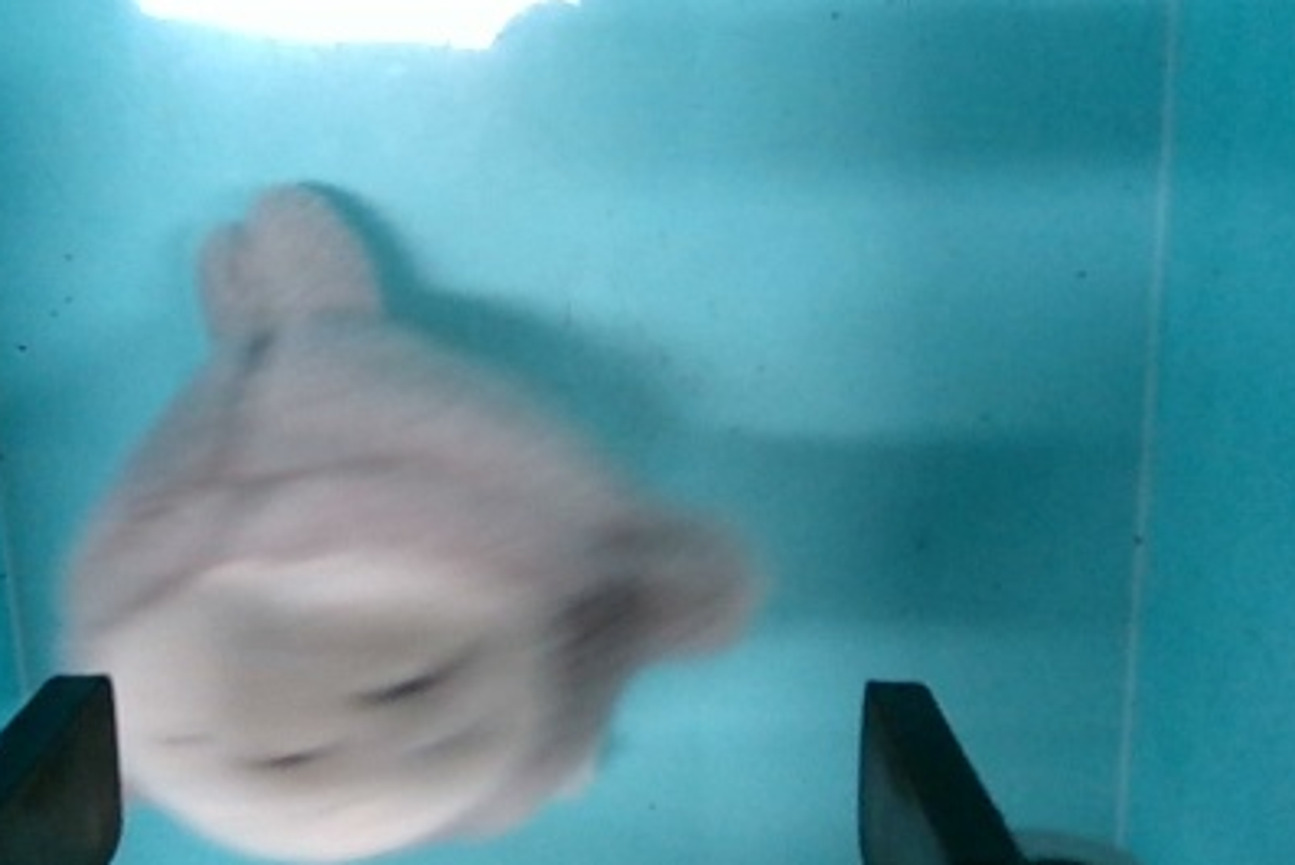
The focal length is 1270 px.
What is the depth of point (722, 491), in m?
0.235
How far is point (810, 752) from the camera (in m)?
0.245
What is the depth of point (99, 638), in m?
0.202
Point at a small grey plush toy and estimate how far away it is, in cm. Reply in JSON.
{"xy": [373, 602], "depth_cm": 19.4}
